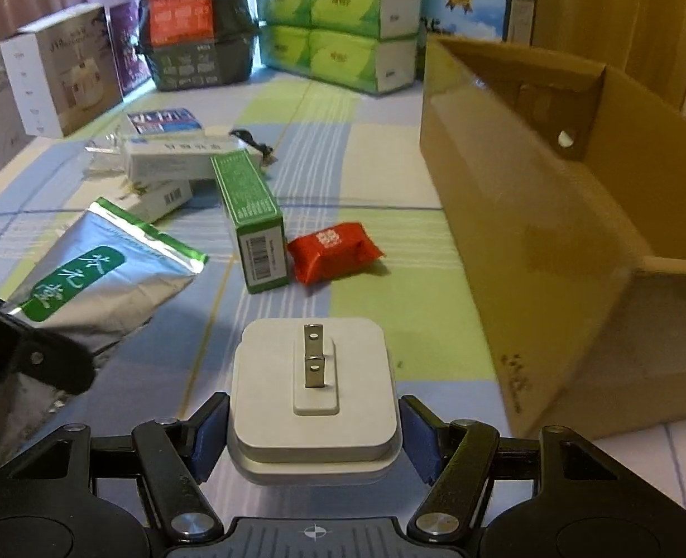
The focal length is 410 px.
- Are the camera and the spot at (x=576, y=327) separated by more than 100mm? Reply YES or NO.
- YES
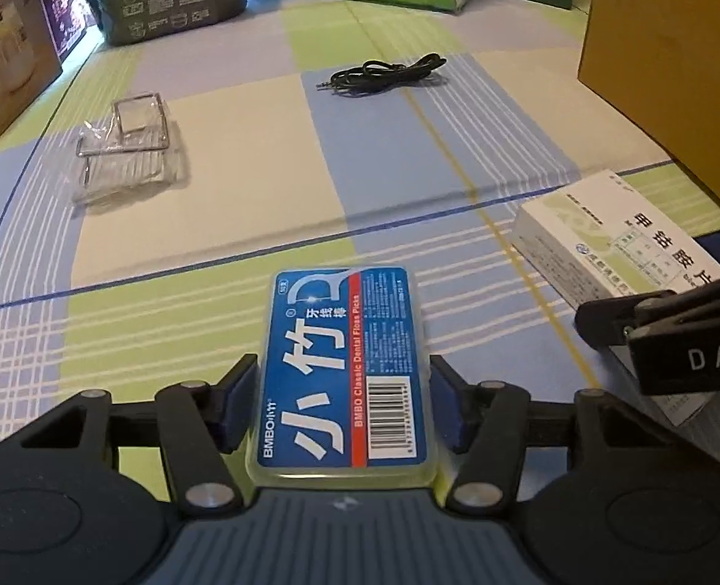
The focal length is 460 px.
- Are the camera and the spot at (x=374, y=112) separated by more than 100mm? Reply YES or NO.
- YES
